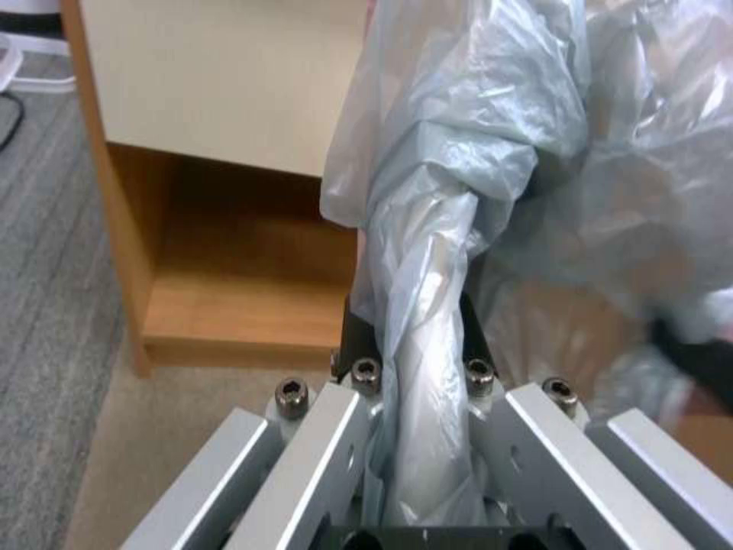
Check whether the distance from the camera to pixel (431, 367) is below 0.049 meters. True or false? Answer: False
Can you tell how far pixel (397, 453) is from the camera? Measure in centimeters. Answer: 9.8 centimeters, roughly.
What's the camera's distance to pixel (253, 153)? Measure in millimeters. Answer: Maybe 328 millimeters.
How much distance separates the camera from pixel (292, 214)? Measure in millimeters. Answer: I'd estimate 631 millimeters.
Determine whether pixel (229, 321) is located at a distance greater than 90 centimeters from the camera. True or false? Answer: False
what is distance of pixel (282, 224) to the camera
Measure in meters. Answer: I'd say 0.613 meters.
